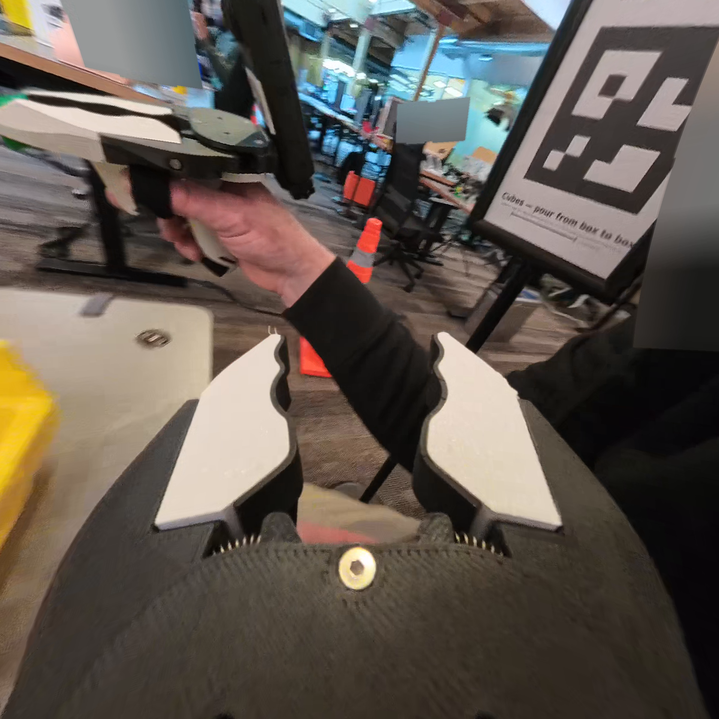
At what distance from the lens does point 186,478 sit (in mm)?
67

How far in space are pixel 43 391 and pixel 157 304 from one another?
219mm

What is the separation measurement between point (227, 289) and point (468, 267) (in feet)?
9.630

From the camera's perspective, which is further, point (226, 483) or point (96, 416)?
point (96, 416)

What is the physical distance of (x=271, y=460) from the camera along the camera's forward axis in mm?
71

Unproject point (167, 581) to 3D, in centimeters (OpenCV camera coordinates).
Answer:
(-3.2, 3.7, 5.1)

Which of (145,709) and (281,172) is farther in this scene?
(281,172)

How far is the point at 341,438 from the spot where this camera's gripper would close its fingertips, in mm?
1115

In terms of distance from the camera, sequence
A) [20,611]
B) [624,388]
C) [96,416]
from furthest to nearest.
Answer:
[96,416] > [624,388] > [20,611]

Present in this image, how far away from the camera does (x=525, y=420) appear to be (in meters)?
0.082

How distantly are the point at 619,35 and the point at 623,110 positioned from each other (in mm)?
69

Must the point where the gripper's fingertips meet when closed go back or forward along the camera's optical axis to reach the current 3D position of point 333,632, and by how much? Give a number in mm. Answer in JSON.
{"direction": "back", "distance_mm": 101}

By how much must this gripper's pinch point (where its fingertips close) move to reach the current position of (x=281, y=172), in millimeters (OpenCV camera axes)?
(-61, -137, 94)

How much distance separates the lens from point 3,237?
1385 millimetres

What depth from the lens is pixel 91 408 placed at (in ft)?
0.942

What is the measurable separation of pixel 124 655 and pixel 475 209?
1.718 ft

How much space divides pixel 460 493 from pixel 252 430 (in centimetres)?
5.3

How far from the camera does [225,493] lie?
64 millimetres

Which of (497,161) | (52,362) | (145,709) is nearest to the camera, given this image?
(145,709)

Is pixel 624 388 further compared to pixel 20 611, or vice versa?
pixel 624 388

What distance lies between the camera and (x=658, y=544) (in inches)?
7.79

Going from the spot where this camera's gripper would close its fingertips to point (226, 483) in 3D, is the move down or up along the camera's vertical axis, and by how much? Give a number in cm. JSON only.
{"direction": "down", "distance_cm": 3.7}

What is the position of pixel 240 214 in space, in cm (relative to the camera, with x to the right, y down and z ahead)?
(-8.9, -10.8, 22.5)

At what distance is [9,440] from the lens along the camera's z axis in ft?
0.673

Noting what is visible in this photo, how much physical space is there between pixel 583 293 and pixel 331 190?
4490 mm

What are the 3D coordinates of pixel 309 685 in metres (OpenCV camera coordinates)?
(-0.006, 0.041, 0.038)

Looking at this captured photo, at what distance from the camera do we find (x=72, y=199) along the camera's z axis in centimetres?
181.7
